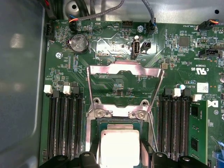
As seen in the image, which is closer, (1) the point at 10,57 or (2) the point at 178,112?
(1) the point at 10,57

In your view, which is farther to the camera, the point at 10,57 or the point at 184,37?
the point at 184,37

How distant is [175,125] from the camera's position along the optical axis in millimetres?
154

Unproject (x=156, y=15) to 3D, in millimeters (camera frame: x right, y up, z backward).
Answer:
(59, 92, -179)

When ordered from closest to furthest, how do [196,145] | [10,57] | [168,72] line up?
[10,57]
[196,145]
[168,72]

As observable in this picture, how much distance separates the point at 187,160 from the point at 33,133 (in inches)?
5.85

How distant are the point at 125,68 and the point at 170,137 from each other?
3.91 inches

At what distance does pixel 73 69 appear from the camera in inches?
6.39

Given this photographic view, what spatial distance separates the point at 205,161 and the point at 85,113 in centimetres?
12.6

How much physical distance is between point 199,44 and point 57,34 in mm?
170

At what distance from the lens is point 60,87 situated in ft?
0.53

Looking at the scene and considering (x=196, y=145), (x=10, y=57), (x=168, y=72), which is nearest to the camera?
(x=10, y=57)

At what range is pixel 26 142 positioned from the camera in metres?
0.14

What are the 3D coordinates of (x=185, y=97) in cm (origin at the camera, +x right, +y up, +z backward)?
(7.8, -1.2, -14.5)

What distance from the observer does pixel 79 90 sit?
0.485ft

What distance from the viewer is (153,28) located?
150mm

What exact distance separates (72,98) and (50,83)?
0.105ft

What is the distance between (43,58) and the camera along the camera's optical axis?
0.16m

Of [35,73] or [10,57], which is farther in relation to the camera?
[35,73]

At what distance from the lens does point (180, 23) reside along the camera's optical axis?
17.7cm

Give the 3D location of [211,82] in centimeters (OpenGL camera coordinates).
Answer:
(11.6, 0.4, -15.9)

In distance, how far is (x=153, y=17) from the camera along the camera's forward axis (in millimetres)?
126

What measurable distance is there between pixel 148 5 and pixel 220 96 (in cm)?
13.2
